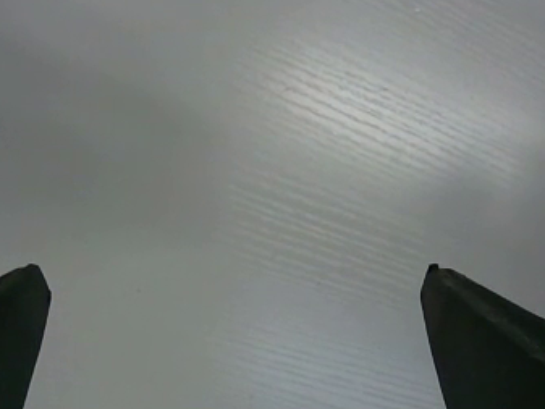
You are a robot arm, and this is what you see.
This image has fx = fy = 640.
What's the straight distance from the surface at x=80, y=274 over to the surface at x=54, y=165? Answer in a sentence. As the crow flies, the surface at x=80, y=274 to the surface at x=54, y=165 is 0.053 meters.
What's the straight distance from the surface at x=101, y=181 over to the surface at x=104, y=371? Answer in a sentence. As the crow flies, the surface at x=101, y=181 to the surface at x=104, y=371 is 0.097 meters.
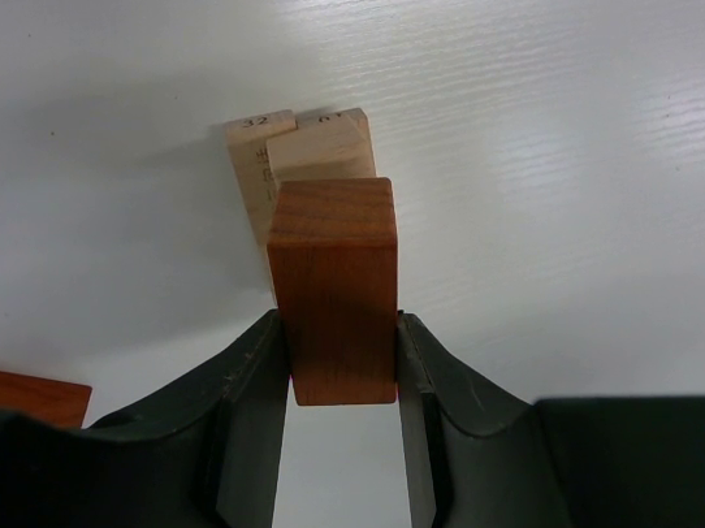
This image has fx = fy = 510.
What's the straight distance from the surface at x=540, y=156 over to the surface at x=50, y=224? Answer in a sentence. As the crow flies, the surface at x=540, y=156 to the surface at x=50, y=224 is 0.193 meters.
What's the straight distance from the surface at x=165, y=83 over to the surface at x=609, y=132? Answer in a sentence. As the crow flies, the surface at x=165, y=83 to the surface at x=609, y=132 is 0.175 meters.
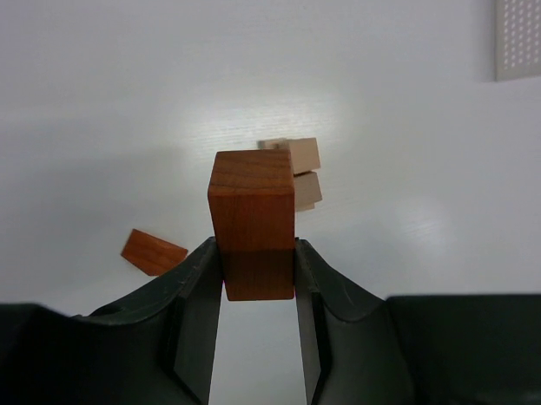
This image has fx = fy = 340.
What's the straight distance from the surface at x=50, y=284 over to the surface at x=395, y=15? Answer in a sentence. As the crow flies, the surface at x=50, y=284 to the surface at x=395, y=15 is 0.452 meters.
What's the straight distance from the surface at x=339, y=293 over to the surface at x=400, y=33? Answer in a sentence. As the crow flies, the surface at x=339, y=293 to the surface at x=400, y=33 is 0.394 meters.
